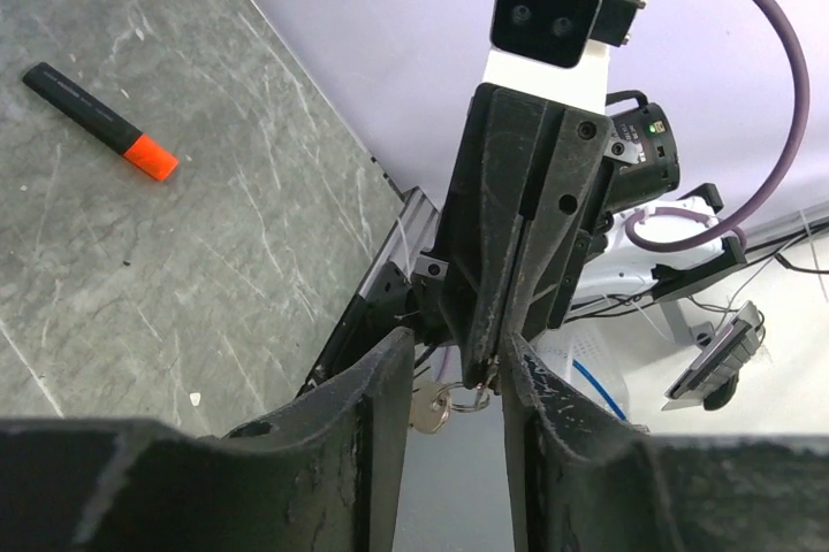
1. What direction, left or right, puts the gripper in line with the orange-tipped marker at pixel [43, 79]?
left
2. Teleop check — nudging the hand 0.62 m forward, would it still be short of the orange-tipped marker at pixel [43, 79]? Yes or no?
no
